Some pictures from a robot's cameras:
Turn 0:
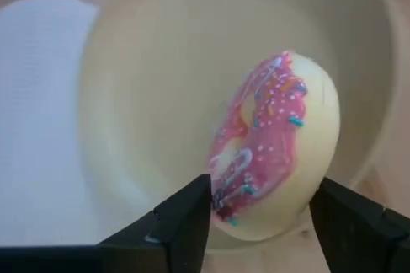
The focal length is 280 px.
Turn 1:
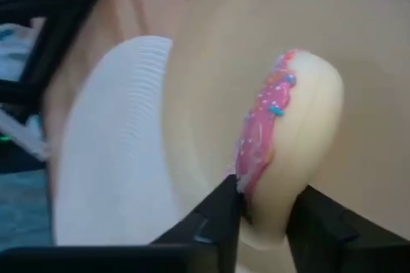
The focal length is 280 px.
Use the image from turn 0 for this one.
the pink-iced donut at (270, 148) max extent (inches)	2.7
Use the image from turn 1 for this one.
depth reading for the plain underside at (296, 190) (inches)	3.4
